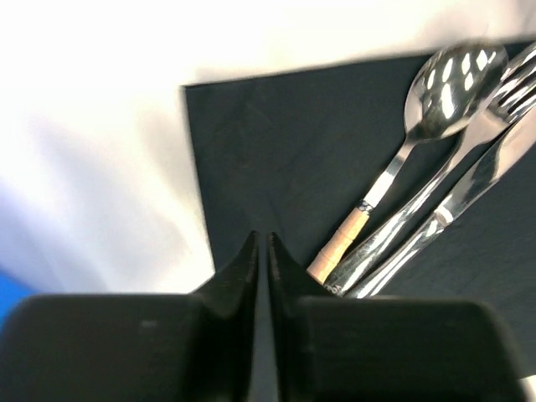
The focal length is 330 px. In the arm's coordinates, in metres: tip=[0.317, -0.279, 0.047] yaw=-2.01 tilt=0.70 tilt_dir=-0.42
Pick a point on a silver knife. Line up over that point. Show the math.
Silver knife: pixel (517, 140)
Where the gripper would land: (263, 224)
Gap right in the picture: about 0.135 m
Gap up in the picture: about 0.047 m
Picture right, in the arm's axes = (cos(yaw), sin(yaw)) = (cos(-2.01), sin(-2.01)) = (-0.425, -0.905)
Picture up, in the arm's axes = (-sin(yaw), cos(yaw)) = (0.905, -0.425)
Move = gap right * picture right + gap up * picture up = 0.135 * (-0.425, -0.905) + 0.047 * (0.905, -0.425) = (-0.015, -0.142) m
Goal = tip + move = (0.317, -0.279) + (-0.015, -0.142) = (0.302, -0.421) m
Distance to move = sqrt((-0.015)^2 + (-0.142)^2) = 0.143 m
Lined up before the move (within 0.02 m)? 0.143 >= 0.02, so no
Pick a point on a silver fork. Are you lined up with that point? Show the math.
Silver fork: pixel (512, 100)
Where the gripper would land: (263, 224)
Gap right in the picture: about 0.128 m
Gap up in the picture: about 0.067 m
Picture right, in the arm's axes = (cos(yaw), sin(yaw)) = (cos(-2.01), sin(-2.01)) = (-0.425, -0.905)
Picture up, in the arm's axes = (-sin(yaw), cos(yaw)) = (0.905, -0.425)
Move = gap right * picture right + gap up * picture up = 0.128 * (-0.425, -0.905) + 0.067 * (0.905, -0.425) = (0.006, -0.144) m
Goal = tip + move = (0.317, -0.279) + (0.006, -0.144) = (0.323, -0.423) m
Distance to move = sqrt(0.006^2 + (-0.144)^2) = 0.144 m
Lined up (within 0.02 m)? 0.144 >= 0.02, so no
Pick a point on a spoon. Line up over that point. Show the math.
Spoon: pixel (455, 85)
Where the gripper would land: (263, 224)
Gap right in the picture: about 0.089 m
Gap up in the picture: about 0.072 m
Picture right, in the arm's axes = (cos(yaw), sin(yaw)) = (cos(-2.01), sin(-2.01)) = (-0.425, -0.905)
Picture up, in the arm's axes = (-sin(yaw), cos(yaw)) = (0.905, -0.425)
Move = gap right * picture right + gap up * picture up = 0.089 * (-0.425, -0.905) + 0.072 * (0.905, -0.425) = (0.027, -0.111) m
Goal = tip + move = (0.317, -0.279) + (0.027, -0.111) = (0.344, -0.390) m
Distance to move = sqrt(0.027^2 + (-0.111)^2) = 0.114 m
Lined up before the move (within 0.02 m)? 0.114 >= 0.02, so no
